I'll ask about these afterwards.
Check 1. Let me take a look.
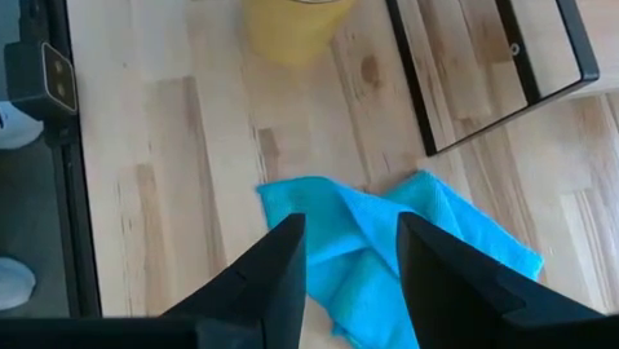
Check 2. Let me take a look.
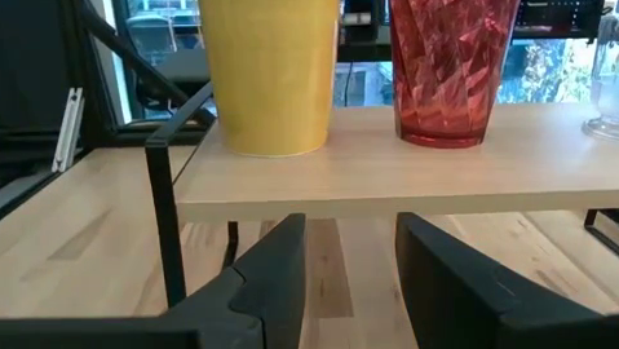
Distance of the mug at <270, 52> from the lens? 244 millimeters from the camera.
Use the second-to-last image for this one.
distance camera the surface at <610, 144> It's about 411 millimeters away.
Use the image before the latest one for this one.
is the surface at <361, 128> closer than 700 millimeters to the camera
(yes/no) Yes.
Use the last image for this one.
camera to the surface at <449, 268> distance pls I'd estimate 74 millimeters.
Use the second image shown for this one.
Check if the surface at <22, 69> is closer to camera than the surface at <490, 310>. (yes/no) No.
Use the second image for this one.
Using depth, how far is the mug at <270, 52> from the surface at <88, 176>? Roughly 509 millimeters in a straight line.
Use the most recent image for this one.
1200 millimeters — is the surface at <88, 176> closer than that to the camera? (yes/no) Yes.
